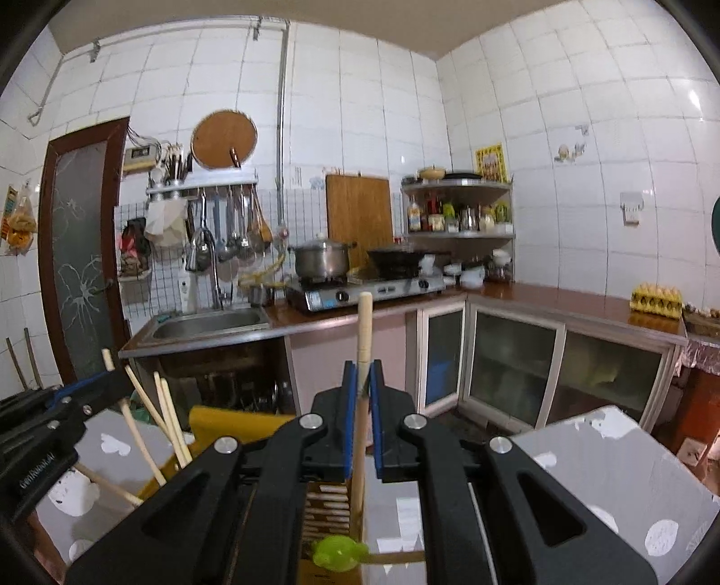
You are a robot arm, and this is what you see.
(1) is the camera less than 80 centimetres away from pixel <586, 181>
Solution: No
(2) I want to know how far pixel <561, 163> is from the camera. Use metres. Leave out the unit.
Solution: 1.184
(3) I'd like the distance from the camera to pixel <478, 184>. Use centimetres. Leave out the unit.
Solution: 150.3
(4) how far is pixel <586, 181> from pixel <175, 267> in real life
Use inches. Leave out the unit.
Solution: 89.9
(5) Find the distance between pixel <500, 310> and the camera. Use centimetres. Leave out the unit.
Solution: 117.0
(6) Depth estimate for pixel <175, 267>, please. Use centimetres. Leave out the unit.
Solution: 118.9
